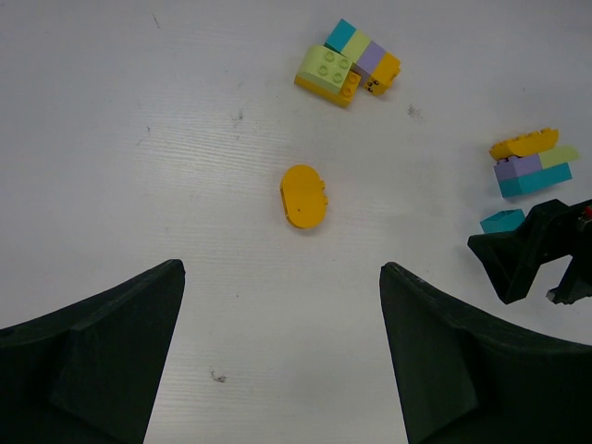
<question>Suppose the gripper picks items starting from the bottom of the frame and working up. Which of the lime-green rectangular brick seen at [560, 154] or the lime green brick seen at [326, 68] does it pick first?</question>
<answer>The lime-green rectangular brick.</answer>
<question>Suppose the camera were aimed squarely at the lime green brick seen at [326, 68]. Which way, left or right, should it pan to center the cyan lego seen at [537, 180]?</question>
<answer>Right.</answer>
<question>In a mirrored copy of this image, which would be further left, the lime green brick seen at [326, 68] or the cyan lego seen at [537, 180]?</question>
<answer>The cyan lego.</answer>
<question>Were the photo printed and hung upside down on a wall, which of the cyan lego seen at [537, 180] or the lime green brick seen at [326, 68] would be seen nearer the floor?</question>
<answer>The lime green brick.</answer>
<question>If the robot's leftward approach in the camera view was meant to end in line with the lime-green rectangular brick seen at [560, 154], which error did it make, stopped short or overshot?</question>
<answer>Overshot.</answer>
